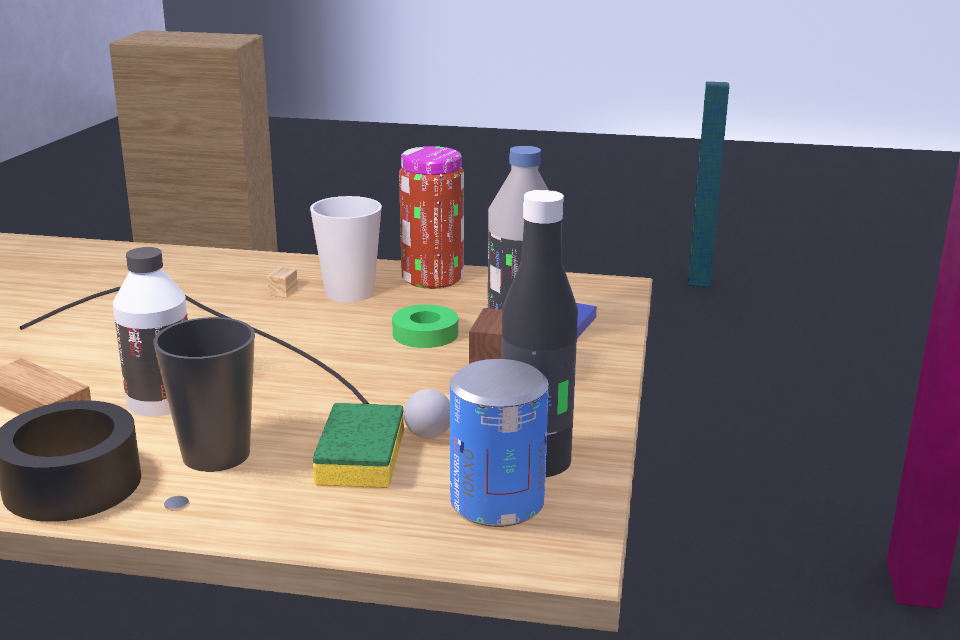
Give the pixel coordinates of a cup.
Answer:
(347, 245)

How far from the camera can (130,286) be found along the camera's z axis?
98.6 centimetres

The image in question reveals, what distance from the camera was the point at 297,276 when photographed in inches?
52.45

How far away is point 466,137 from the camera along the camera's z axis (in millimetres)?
5408

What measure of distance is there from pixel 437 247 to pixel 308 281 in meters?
0.161

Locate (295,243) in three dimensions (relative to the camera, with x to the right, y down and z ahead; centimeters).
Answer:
(-65.8, -27.3, 405.9)

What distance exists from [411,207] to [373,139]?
4187 millimetres

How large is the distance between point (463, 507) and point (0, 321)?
61.9cm

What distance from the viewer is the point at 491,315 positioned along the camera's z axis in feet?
3.583

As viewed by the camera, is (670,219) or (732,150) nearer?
(670,219)

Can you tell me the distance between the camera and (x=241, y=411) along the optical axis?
3.034 feet

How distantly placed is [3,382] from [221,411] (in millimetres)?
252

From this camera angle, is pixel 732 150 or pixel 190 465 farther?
pixel 732 150

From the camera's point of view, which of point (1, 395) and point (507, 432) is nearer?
point (507, 432)

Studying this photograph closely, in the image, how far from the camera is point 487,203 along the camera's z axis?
4491 mm

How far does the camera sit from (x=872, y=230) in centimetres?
422.8

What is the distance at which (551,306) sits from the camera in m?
0.875

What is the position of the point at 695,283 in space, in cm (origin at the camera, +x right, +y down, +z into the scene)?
(70.1, -11.9, 370.7)
